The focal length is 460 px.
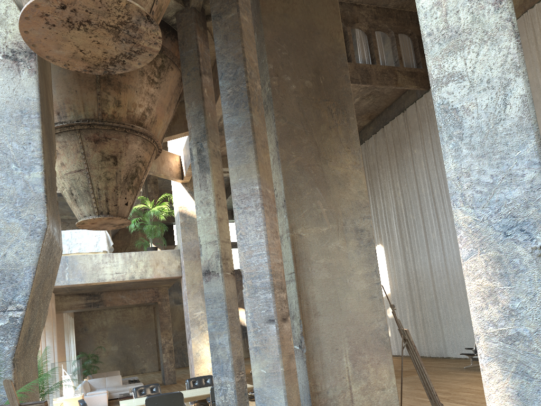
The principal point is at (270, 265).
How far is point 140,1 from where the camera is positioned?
108 inches

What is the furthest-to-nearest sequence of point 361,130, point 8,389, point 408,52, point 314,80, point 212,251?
point 361,130
point 408,52
point 212,251
point 314,80
point 8,389

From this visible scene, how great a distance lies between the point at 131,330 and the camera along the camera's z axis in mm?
26677

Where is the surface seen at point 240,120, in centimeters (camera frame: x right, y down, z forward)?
(-29, -141, 450)

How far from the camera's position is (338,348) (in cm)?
519

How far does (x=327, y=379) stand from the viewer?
200 inches

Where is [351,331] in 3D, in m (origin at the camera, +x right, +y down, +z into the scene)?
(0.91, 0.74, 5.27)

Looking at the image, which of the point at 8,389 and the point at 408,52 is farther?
the point at 408,52

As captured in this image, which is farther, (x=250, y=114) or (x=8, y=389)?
(x=250, y=114)

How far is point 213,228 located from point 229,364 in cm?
177

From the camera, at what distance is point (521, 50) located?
5.52 feet

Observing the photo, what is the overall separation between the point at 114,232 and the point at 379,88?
56.1ft

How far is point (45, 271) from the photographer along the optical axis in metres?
4.61

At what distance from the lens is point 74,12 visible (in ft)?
8.68

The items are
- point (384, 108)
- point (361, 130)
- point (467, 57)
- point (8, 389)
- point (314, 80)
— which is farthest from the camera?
point (361, 130)

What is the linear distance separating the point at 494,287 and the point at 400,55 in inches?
607

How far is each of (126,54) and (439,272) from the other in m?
13.8

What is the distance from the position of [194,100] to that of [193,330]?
21.2ft

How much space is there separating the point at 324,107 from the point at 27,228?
141 inches

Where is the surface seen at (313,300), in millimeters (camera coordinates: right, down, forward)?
(475, 387, 5183)

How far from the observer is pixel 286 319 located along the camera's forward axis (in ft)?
14.4

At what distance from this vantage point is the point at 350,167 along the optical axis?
5622 mm

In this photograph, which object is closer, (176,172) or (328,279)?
(328,279)
